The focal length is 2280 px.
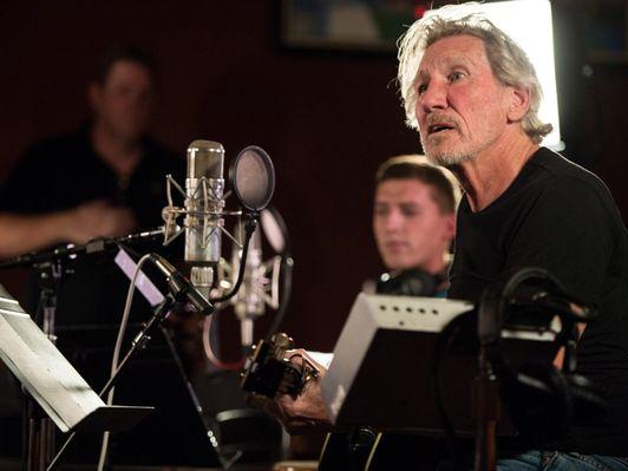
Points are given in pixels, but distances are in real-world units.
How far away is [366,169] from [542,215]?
7.13m

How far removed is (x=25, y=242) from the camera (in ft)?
28.2

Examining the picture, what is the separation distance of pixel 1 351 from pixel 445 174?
471 cm

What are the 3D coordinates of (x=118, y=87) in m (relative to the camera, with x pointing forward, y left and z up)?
(9.31, 0.80, 0.60)

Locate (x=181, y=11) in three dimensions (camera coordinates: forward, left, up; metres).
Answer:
(11.15, 0.65, 1.10)

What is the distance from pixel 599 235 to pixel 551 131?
0.90 meters

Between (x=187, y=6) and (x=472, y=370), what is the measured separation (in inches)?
289

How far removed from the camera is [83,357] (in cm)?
578

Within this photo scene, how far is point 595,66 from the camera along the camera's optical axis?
1171cm

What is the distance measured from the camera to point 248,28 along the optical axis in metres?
11.3

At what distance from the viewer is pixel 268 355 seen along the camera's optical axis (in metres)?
4.52

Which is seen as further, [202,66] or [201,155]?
[202,66]

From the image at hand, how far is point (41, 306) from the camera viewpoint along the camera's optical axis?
5653mm

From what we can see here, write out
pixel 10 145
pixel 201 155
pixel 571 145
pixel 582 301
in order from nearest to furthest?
pixel 582 301 → pixel 201 155 → pixel 571 145 → pixel 10 145

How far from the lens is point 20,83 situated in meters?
10.9

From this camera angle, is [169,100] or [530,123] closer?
[530,123]

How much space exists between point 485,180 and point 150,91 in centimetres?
450

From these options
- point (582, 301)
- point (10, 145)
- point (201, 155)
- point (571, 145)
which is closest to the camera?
point (582, 301)

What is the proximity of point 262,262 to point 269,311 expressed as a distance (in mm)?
693

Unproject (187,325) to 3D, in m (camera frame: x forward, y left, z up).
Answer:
(7.82, 0.44, -0.31)

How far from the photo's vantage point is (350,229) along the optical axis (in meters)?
11.5

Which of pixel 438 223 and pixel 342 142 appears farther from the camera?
pixel 342 142

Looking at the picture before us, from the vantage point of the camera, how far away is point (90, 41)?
11.0 meters
